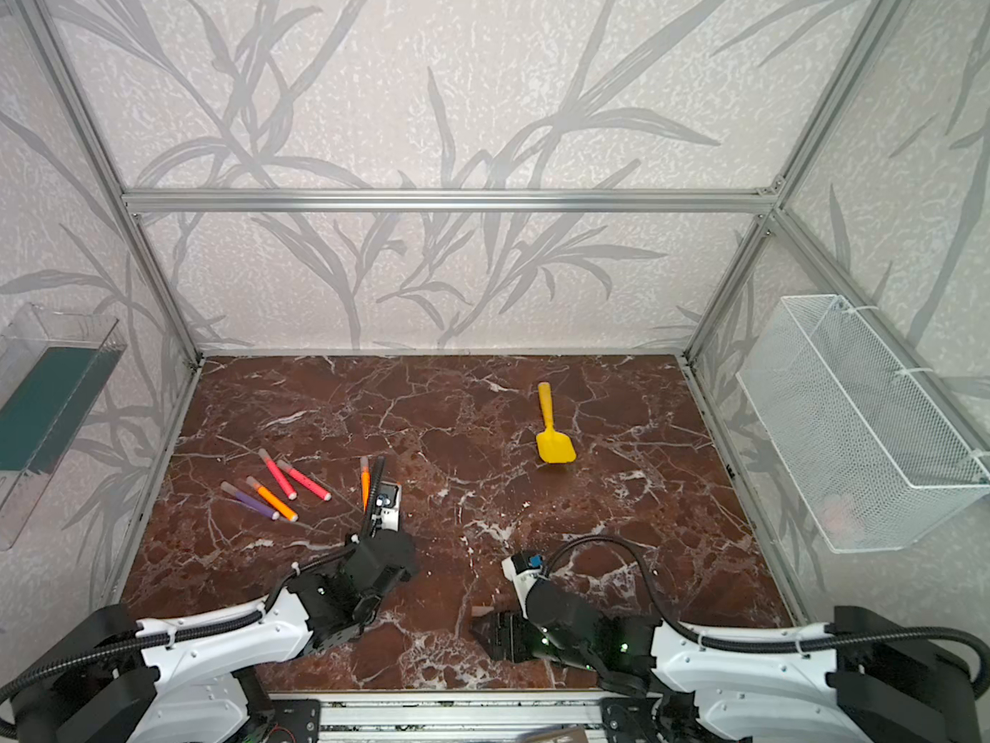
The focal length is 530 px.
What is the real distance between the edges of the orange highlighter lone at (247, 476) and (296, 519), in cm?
13.6
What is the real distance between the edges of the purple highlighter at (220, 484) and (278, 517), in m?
0.135
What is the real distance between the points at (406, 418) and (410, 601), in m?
0.388
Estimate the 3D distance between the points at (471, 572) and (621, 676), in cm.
32.9
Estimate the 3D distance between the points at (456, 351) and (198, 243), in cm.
60.3
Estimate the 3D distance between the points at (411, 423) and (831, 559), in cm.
77.1
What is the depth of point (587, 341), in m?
1.272
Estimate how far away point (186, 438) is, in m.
1.086
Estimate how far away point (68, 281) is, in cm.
86.4
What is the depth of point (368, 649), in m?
0.827
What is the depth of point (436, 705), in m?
0.785
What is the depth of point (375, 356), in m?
1.240
